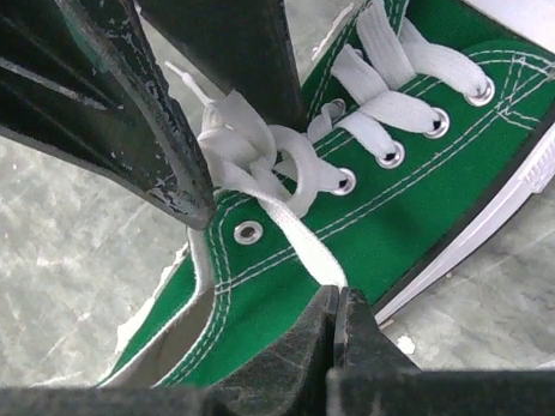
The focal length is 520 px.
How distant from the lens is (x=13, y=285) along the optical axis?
0.353 m

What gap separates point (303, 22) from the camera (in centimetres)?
24.6

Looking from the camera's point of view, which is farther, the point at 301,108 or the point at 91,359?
the point at 91,359

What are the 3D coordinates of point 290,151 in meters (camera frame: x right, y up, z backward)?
(0.005, 0.018, -0.167)

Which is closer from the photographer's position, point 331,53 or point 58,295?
point 331,53

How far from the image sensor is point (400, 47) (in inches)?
6.42

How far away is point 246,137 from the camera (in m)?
0.169

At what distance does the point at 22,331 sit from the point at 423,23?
0.302 m

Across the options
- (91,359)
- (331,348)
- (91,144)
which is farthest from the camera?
(91,359)

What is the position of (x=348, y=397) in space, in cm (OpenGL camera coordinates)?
(0.5, -1.2, -3.2)

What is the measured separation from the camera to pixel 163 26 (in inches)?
7.29

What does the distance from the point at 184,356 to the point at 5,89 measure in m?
0.099

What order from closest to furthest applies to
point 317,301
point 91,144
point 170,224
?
1. point 317,301
2. point 91,144
3. point 170,224

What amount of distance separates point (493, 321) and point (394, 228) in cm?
5.4

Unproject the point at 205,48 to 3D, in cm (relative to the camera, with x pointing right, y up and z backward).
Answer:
(-2.3, 5.3, -18.1)

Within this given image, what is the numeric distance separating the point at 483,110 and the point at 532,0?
0.035 metres

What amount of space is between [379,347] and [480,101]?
9.6 centimetres

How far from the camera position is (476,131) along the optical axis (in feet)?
0.520

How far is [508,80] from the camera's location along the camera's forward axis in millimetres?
152

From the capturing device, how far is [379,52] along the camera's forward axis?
0.165m

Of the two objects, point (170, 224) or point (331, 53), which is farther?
point (170, 224)

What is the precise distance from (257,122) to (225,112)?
1.0 centimetres

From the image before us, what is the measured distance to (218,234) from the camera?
175 mm
